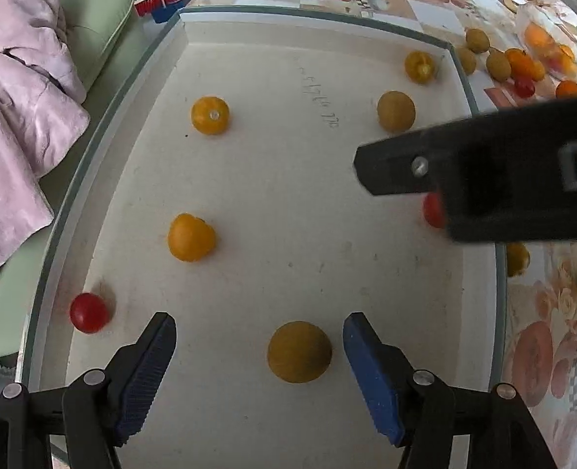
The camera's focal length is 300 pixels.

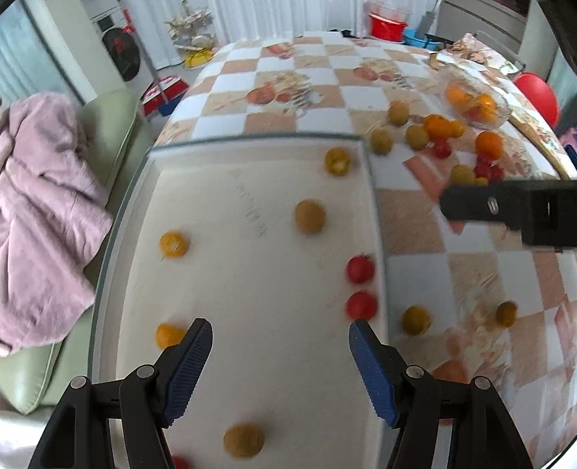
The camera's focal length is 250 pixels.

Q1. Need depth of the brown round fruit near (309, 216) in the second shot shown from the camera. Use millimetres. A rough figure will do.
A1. approximately 179 mm

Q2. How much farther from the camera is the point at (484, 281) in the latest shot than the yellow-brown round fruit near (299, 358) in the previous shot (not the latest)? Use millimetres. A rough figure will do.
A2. 47 mm

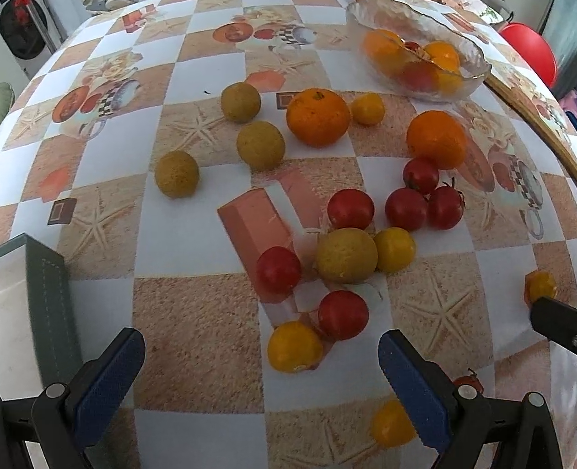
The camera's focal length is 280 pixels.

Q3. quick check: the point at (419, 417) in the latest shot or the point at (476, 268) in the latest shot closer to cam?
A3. the point at (419, 417) in the latest shot

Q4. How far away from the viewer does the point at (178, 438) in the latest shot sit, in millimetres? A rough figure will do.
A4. approximately 98 mm

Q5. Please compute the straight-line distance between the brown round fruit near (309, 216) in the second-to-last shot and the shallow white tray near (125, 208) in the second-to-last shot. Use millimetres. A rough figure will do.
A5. approximately 160 mm

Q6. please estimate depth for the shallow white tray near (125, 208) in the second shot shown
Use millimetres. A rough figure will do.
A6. approximately 186 mm

